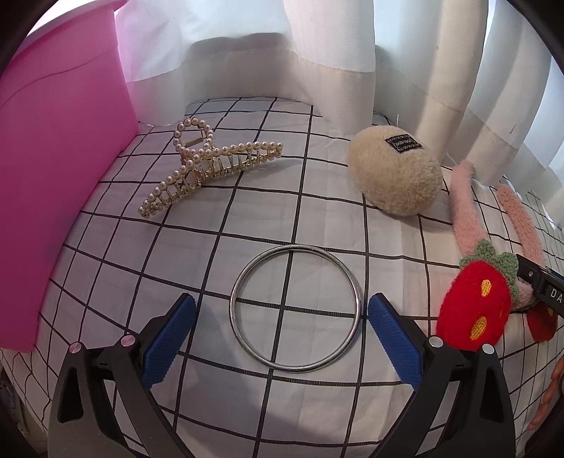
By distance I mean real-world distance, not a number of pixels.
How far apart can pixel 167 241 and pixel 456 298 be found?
184 mm

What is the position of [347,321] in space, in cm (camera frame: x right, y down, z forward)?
(3.6, 4.7, 10.7)

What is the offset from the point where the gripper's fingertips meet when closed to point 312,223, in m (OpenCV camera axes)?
(0.020, -0.042, 0.007)

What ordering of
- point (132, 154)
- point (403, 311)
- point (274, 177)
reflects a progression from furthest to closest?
point (132, 154), point (274, 177), point (403, 311)

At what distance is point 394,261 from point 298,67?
20.6cm

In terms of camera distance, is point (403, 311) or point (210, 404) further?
point (403, 311)

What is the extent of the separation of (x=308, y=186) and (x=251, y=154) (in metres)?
0.05

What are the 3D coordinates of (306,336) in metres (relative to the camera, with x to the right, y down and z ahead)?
(0.013, 0.053, 0.104)

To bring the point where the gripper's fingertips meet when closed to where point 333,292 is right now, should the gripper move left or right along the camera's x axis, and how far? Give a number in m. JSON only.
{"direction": "right", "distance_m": 0.029}

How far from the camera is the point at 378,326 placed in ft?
0.31

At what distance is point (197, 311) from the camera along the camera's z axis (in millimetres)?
110

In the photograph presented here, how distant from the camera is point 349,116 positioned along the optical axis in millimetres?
168

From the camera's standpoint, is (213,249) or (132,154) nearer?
(213,249)

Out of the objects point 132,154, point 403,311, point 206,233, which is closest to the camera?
point 403,311

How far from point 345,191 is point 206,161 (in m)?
0.10

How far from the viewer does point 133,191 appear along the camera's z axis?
0.16 m

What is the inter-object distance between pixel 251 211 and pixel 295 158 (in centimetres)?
6.2

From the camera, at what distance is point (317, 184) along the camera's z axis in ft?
0.51

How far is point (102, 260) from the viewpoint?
123 millimetres

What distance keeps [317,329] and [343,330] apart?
15 millimetres

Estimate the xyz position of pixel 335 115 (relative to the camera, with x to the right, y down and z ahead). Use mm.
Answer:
(51, -113, 178)

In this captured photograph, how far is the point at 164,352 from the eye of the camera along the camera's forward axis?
0.225ft

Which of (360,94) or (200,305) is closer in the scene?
(200,305)

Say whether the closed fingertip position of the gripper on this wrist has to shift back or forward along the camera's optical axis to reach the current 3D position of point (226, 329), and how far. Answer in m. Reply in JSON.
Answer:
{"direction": "back", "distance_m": 0.025}

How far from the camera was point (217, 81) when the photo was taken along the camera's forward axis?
0.22m

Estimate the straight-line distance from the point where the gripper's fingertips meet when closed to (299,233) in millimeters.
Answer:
37

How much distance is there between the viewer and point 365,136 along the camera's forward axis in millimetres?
134
